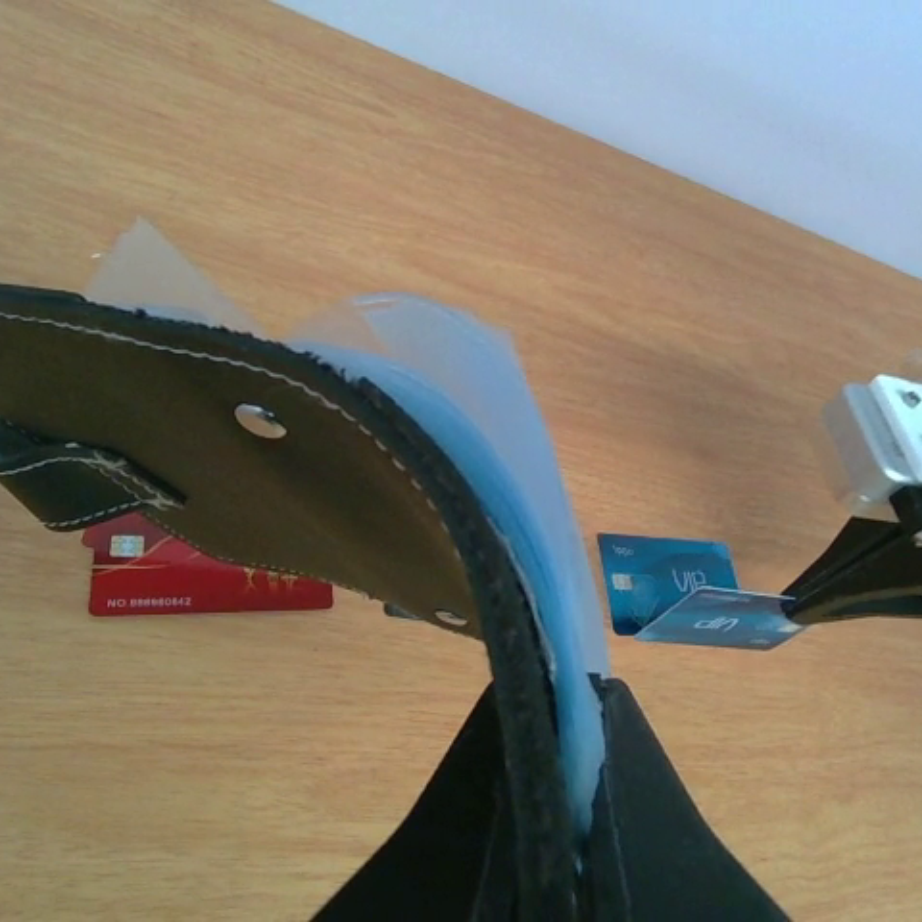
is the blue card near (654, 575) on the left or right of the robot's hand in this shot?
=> right
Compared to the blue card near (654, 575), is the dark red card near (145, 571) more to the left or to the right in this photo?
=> left
